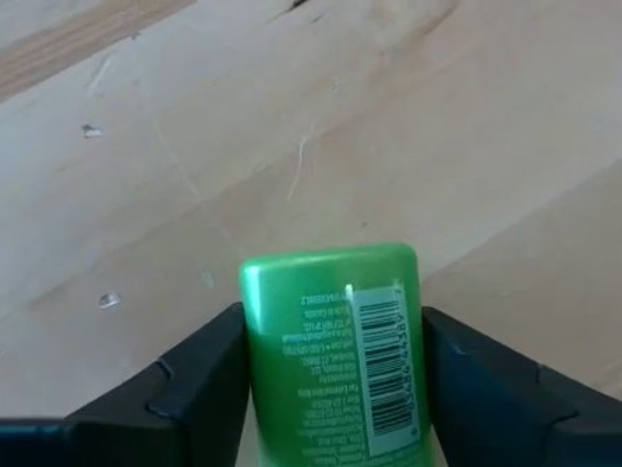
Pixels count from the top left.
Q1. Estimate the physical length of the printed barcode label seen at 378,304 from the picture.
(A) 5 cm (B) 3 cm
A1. B

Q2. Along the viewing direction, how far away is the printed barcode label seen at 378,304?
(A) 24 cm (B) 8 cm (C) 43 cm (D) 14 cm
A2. B

